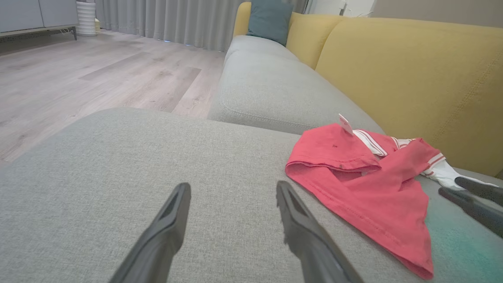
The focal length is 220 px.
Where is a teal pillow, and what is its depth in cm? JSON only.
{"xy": [270, 11], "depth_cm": 232.7}
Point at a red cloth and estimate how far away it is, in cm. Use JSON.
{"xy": [377, 199], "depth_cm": 26.8}
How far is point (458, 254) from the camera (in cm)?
23.9
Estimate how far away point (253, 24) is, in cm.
237.4
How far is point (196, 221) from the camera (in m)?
0.22
